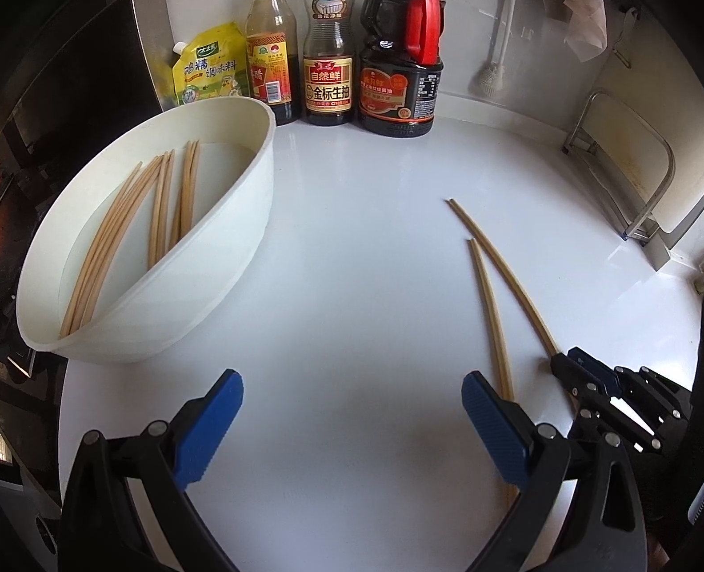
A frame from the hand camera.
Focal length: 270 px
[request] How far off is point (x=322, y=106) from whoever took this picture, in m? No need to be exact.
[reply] approx. 0.29 metres
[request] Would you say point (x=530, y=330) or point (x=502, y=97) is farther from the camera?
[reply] point (x=502, y=97)
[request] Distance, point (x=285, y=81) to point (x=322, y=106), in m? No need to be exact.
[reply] approx. 0.06 metres
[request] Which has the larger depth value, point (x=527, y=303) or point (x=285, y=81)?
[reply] point (x=285, y=81)
